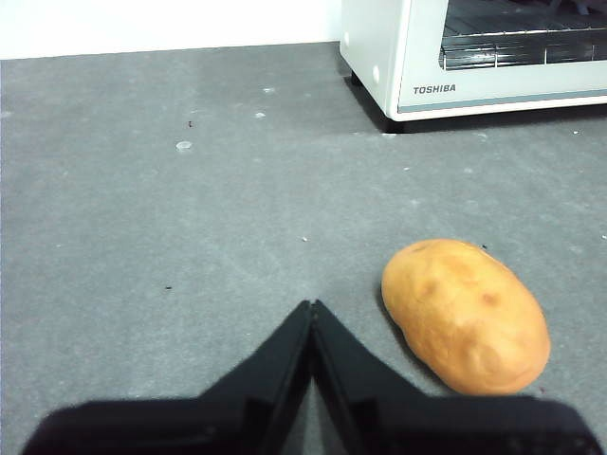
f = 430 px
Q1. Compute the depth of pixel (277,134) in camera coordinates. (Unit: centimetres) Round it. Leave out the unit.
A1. 44

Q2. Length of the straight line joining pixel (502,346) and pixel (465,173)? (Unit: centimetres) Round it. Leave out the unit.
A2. 22

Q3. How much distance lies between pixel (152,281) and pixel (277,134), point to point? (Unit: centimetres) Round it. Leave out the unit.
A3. 22

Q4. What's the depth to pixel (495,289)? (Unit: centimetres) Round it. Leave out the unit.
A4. 20

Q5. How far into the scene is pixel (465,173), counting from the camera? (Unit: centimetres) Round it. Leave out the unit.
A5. 38

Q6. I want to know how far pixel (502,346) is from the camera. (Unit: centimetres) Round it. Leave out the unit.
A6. 18

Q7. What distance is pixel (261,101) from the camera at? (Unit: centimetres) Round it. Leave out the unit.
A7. 51

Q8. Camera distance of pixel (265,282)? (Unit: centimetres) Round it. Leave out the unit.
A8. 28

